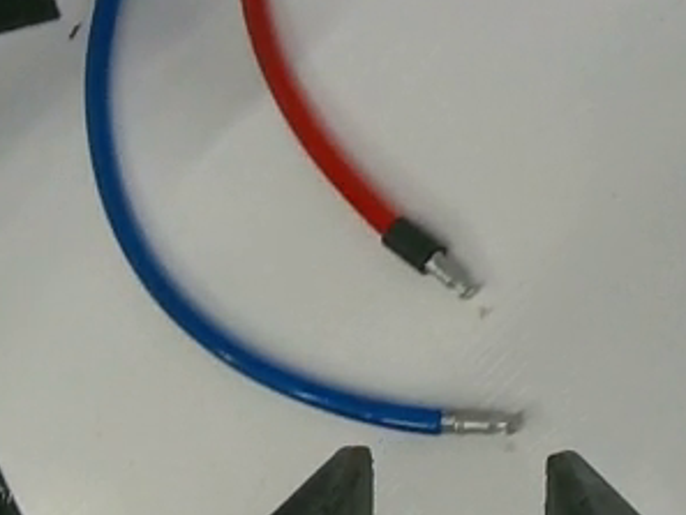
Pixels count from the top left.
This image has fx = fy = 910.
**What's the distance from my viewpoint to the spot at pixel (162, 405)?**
Maybe 47.2 centimeters.

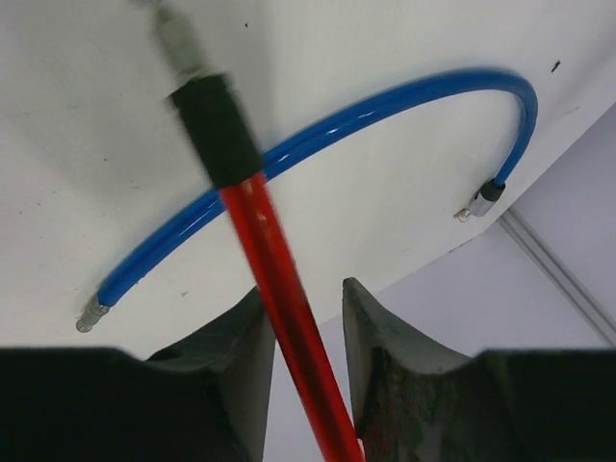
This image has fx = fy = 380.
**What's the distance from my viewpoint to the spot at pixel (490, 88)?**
Maybe 24.2 centimeters.

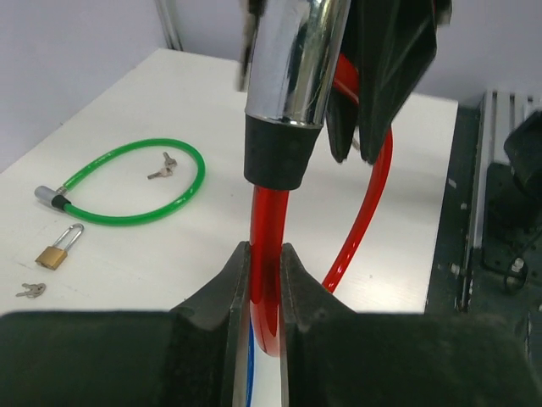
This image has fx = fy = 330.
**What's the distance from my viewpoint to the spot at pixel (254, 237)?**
Maybe 11.8 centimeters.

